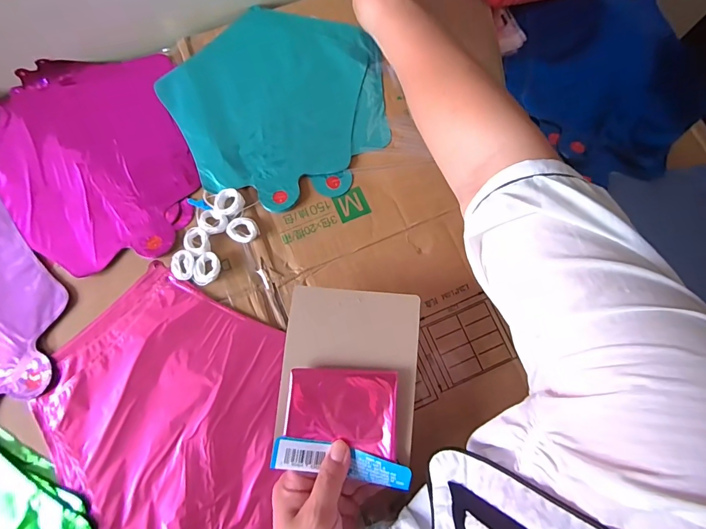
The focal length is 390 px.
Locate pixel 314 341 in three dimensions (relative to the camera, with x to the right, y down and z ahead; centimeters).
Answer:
(-3.4, 6.7, 33.7)

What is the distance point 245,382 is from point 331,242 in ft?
0.533

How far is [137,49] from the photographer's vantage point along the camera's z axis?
20.22 inches

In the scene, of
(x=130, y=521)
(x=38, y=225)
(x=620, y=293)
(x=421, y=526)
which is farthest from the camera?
(x=38, y=225)

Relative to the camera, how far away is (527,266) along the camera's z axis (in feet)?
0.803

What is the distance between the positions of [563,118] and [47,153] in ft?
1.913

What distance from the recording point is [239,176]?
418 mm

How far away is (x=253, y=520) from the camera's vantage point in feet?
1.132

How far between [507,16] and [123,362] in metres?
0.584

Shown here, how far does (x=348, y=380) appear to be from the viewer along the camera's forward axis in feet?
1.055

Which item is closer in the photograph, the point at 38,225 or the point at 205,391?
the point at 205,391

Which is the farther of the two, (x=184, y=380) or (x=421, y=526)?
(x=184, y=380)

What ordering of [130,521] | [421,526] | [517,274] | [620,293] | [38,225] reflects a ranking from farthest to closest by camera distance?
1. [38,225]
2. [130,521]
3. [421,526]
4. [517,274]
5. [620,293]

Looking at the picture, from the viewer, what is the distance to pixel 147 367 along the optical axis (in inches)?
14.63

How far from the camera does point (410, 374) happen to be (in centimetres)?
32.7

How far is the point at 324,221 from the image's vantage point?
40.9 cm

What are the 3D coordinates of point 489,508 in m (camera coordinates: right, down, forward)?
(0.080, 0.143, 0.227)

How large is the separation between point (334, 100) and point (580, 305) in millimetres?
348

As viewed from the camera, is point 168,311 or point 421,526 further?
point 168,311

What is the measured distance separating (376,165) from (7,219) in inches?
15.73

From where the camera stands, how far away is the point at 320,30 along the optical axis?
470 mm

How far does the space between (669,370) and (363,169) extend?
0.318 m

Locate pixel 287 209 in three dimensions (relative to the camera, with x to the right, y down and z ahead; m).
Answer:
(-0.069, -0.058, 0.411)
